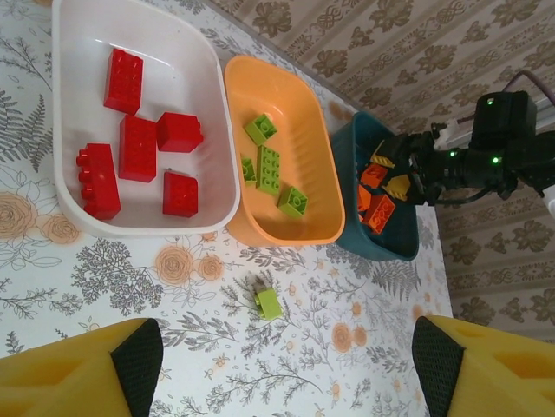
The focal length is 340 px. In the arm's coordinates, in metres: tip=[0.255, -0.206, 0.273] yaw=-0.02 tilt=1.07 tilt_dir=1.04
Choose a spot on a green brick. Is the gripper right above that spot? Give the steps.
Green brick: at (269, 158)
Where the gripper would land: (76, 352)
Error right in the picture ≈ 0.180 m
Error up in the picture ≈ 0.246 m
Picture right, in the arm's axes = (cos(yaw), sin(yaw)) = (cos(-0.02), sin(-0.02)) = (1.000, -0.020)
Picture up, in the arm's axes = (-sin(yaw), cos(yaw)) = (0.020, 1.000)
Move = error right × picture right + error up × picture up = 0.180 × (1.000, -0.020) + 0.246 × (0.020, 1.000) = (0.185, 0.242) m
Target = tip + move = (0.255, -0.206) + (0.185, 0.242) = (0.440, 0.036) m
Length of the move = √(0.185² + 0.242²) = 0.305 m
Lined up (within 0.02 m)? 0.305 ≥ 0.02, so no
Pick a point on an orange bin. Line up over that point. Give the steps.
Orange bin: at (261, 89)
Where the gripper would land: (76, 352)
Error right in the picture ≈ 0.156 m
Error up in the picture ≈ 0.348 m
Picture right, in the arm's axes = (cos(yaw), sin(yaw)) = (cos(-0.02), sin(-0.02)) = (1.000, -0.020)
Picture up, in the arm's axes = (-sin(yaw), cos(yaw)) = (0.020, 1.000)
Move = error right × picture right + error up × picture up = 0.156 × (1.000, -0.020) + 0.348 × (0.020, 1.000) = (0.163, 0.345) m
Target = tip + move = (0.255, -0.206) + (0.163, 0.345) = (0.418, 0.139) m
Length of the move = √(0.163² + 0.345²) = 0.382 m
Lined up already (within 0.02 m)? 0.382 ≥ 0.02, so no
